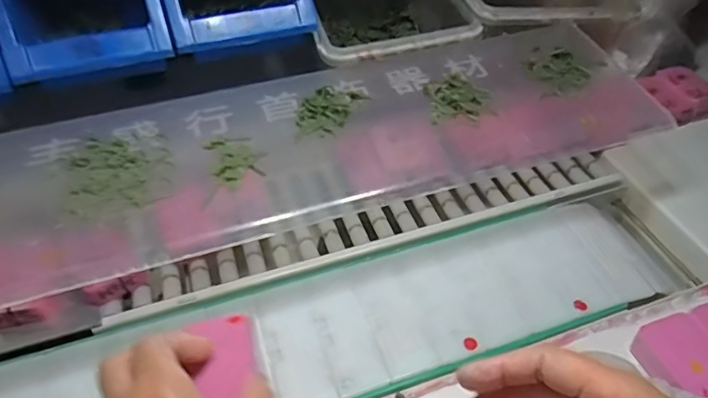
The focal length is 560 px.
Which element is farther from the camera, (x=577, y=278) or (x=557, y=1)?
(x=557, y=1)

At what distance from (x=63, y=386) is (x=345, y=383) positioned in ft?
0.643

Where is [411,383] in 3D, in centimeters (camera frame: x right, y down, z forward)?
(4.1, 13.1, 38.9)

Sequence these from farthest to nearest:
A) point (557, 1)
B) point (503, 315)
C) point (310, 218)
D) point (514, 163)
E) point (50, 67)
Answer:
point (557, 1) → point (514, 163) → point (50, 67) → point (503, 315) → point (310, 218)

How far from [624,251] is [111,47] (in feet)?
1.532

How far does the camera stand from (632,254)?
473 millimetres

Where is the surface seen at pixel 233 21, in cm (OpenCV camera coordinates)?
(-10.4, -15.5, 49.9)

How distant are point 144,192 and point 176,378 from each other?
15.3 cm

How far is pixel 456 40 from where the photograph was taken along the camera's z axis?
0.523 m

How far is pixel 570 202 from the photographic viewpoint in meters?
0.507

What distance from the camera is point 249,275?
48.5cm

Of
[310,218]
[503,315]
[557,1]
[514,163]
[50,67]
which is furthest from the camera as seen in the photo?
[557,1]

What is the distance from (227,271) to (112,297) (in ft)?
0.295

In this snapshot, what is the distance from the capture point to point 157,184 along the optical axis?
0.412m

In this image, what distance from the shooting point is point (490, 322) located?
0.415m

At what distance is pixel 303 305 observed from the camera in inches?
17.30

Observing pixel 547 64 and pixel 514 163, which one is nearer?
pixel 547 64

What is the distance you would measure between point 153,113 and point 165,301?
155mm

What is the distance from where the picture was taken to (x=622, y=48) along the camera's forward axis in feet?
2.042

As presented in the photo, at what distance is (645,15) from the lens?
61.2cm

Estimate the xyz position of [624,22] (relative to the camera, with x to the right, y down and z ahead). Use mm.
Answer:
(292, -191, 581)

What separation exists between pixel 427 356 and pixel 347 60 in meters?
0.270

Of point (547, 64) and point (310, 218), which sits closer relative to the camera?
point (310, 218)
